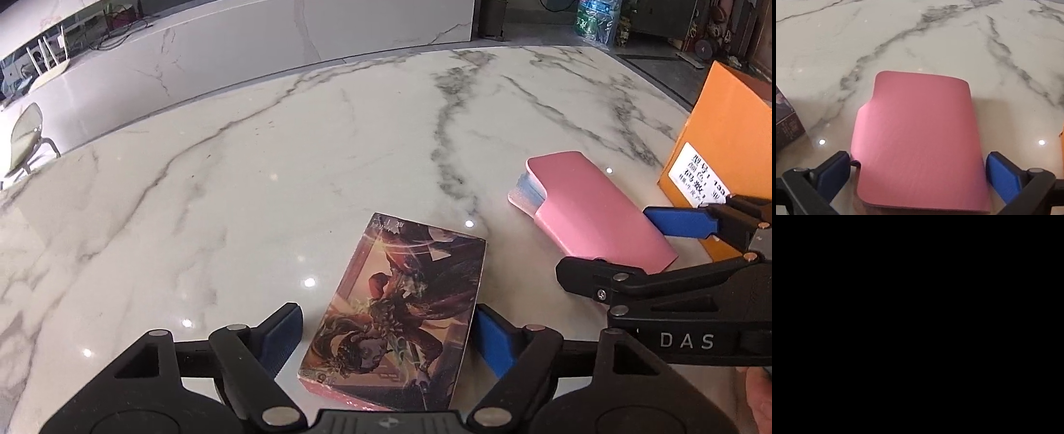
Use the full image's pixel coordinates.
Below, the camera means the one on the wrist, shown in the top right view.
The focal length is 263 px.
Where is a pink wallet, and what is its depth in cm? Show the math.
Pixel: (920, 142)
Opposite edges: (851, 142), (980, 142)
Apparent size = 980 - 851 = 129 px
Physical size ~ 7.7 cm
Distance from the camera = focal length * physical size / apparent size = 263 * 7.7 / 129 = 15.7 cm
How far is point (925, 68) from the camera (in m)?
0.232
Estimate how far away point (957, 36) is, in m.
0.271
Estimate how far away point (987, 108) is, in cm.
19.6
